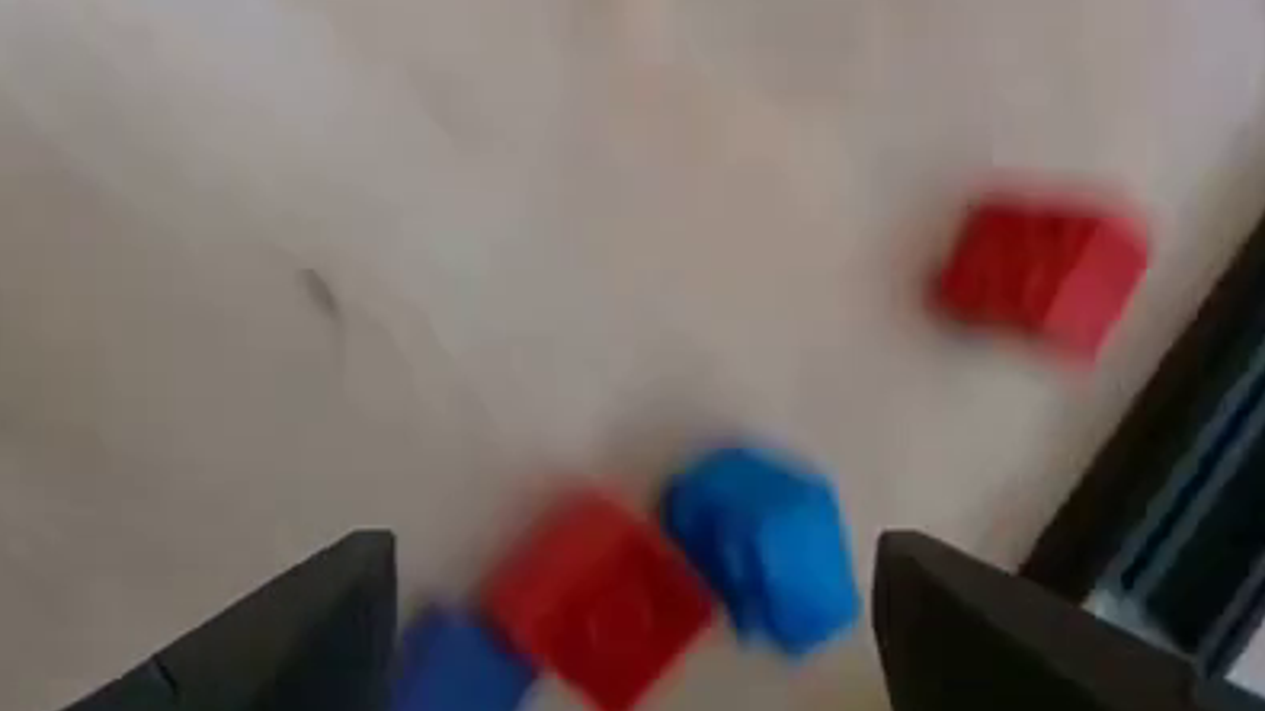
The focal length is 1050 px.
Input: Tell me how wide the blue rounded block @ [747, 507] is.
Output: 0.029 meters.
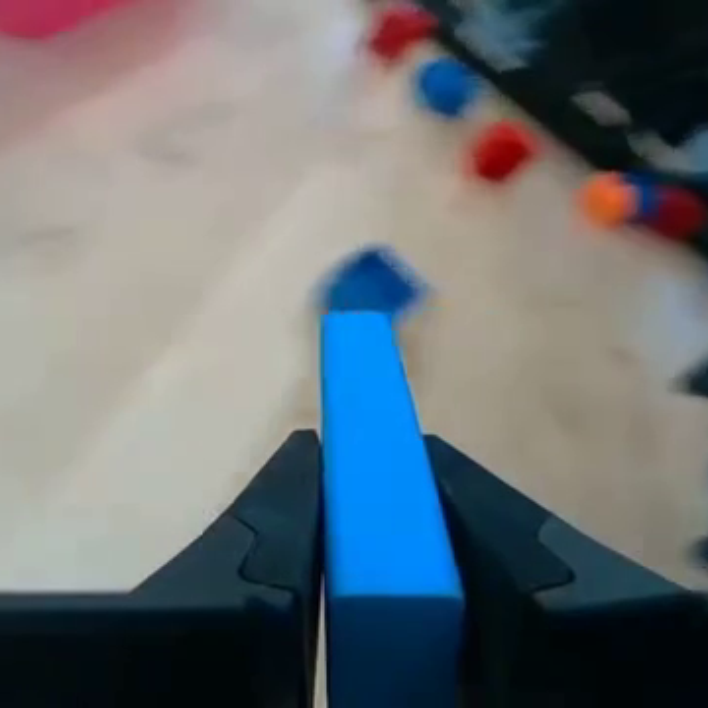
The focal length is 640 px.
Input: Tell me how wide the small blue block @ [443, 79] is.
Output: 0.042 meters.
